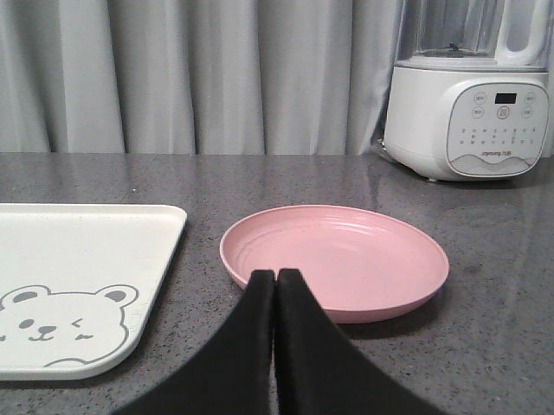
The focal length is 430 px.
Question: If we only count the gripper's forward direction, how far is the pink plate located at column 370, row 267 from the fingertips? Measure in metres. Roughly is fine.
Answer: about 0.24 metres

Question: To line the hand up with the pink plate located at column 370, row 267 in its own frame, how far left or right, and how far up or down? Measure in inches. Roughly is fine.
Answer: right 3 inches, then down 5 inches

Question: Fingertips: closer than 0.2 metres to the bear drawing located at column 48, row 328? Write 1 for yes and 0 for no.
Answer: 0

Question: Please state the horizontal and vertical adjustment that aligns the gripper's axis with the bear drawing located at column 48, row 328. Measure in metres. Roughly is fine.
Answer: left 0.16 metres, then down 0.13 metres

